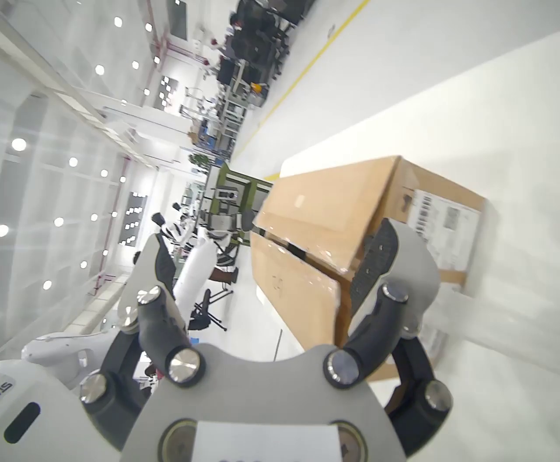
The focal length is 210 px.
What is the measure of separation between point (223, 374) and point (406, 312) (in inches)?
2.43

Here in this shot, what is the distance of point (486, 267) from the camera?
0.743 ft

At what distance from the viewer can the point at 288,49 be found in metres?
3.687

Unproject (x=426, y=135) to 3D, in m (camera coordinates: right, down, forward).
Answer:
(0.259, -0.149, 0.330)

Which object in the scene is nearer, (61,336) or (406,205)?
(406,205)

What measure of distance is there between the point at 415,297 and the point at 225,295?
363.5 cm

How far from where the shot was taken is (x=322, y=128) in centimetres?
194.1

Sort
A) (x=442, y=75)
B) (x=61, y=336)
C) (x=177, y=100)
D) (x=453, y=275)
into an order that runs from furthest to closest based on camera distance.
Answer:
(x=177, y=100), (x=442, y=75), (x=61, y=336), (x=453, y=275)

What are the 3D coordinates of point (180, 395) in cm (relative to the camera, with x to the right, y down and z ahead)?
(-2.4, 4.4, 5.1)

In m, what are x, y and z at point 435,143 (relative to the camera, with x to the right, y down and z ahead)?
(0.260, -0.130, 0.313)

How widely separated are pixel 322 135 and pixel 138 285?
6.850ft

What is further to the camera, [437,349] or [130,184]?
[130,184]

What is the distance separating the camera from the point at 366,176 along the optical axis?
21.2cm

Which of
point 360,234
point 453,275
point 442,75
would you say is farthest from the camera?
point 442,75

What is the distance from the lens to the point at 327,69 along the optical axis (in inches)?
85.12

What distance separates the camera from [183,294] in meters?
0.627

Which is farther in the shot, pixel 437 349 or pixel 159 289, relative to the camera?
pixel 437 349

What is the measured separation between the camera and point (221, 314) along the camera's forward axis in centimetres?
351.9

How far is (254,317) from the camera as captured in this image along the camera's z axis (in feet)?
7.658

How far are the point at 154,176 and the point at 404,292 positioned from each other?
24.822 feet

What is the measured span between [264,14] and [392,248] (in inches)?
192.11

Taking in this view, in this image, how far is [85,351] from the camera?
46.1 centimetres

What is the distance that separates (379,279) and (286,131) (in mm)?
3129
